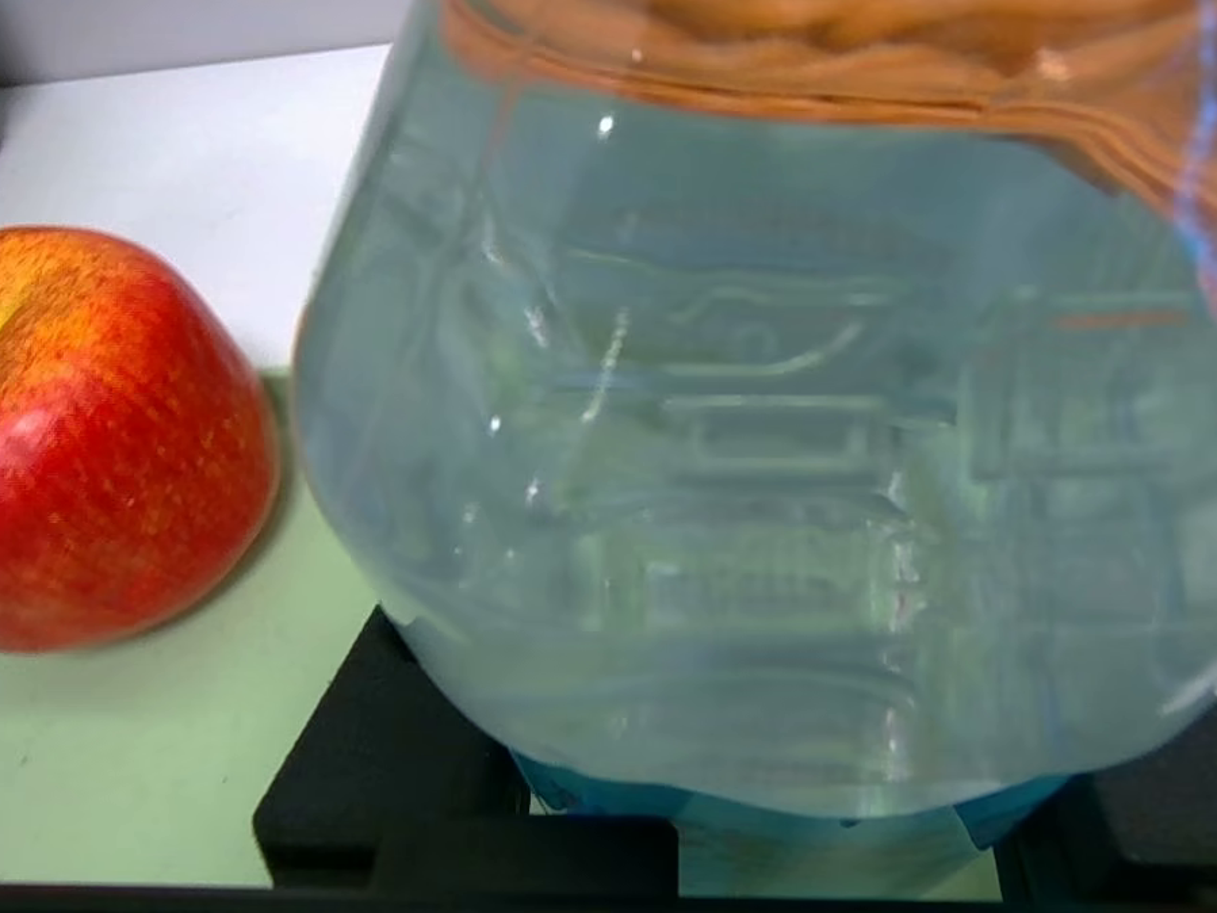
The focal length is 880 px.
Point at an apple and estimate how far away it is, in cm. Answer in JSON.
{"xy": [37, 454], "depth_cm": 14.1}
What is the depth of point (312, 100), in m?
0.326
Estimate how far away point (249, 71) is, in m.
0.343
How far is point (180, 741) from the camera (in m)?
0.184
